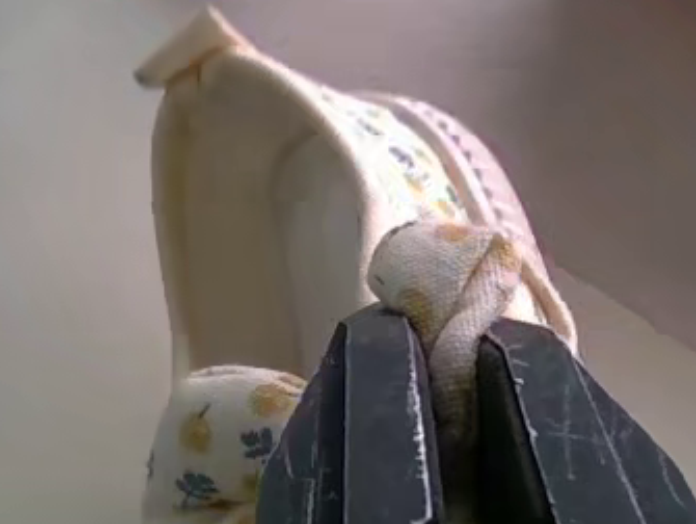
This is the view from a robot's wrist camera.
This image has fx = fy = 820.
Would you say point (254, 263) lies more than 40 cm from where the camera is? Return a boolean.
false

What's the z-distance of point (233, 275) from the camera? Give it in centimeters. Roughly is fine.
16 cm

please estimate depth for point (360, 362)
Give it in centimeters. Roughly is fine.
8 cm

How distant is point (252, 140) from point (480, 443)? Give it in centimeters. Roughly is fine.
9 cm

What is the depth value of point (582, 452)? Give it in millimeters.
67 mm

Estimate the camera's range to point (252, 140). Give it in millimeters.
154 mm

